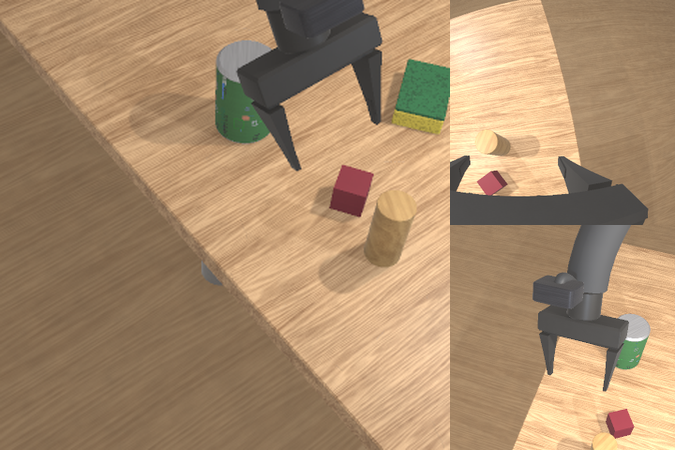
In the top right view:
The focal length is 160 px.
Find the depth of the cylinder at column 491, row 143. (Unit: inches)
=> 10 in
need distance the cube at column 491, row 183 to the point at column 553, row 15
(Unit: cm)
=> 164 cm
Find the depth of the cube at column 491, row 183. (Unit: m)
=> 0.27 m
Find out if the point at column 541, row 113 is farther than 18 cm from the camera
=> Yes
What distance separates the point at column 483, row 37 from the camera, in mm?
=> 415 mm
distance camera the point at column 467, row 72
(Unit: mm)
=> 379 mm
